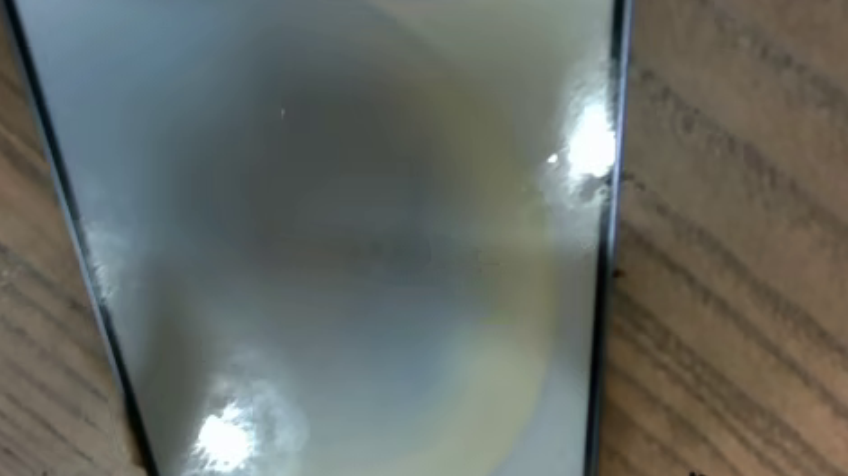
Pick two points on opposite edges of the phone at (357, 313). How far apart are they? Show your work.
True size ≈ 8.1 cm
Edge pixels: (98, 313), (603, 313)
Size in the image = 603 - 98 = 505 px
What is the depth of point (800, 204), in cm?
9.3
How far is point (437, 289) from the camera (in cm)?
9.1
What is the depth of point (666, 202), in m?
0.092
